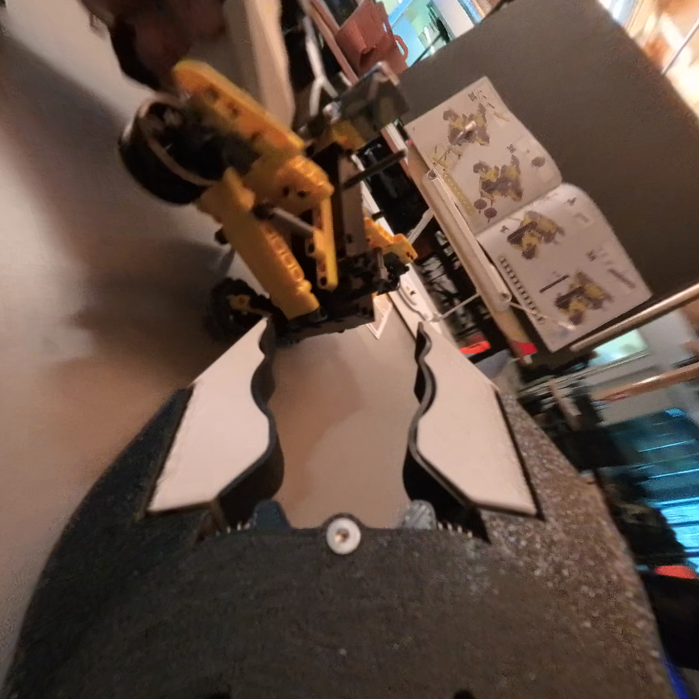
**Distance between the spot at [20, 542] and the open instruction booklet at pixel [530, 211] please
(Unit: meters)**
~0.503 meters

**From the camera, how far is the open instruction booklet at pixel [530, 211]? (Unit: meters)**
About 0.378 meters.

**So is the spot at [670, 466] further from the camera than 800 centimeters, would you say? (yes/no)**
No.

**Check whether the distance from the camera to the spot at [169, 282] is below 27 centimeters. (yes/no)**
Yes.

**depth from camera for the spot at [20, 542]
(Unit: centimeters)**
Maybe 9.4 centimeters.

